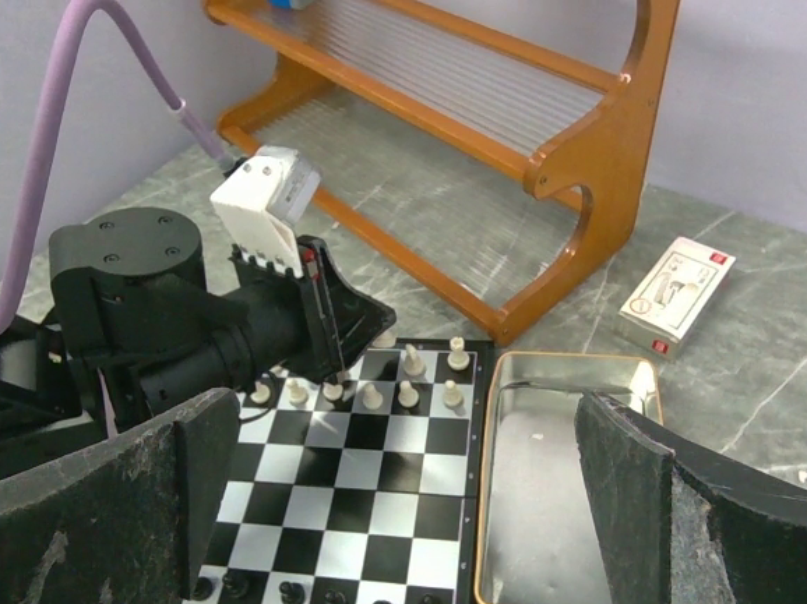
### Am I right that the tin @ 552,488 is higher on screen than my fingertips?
No.

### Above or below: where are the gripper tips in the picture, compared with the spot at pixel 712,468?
Above.

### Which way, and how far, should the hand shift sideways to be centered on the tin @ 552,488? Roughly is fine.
Right: 10cm.

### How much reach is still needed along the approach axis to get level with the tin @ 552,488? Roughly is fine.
Approx. 12cm.

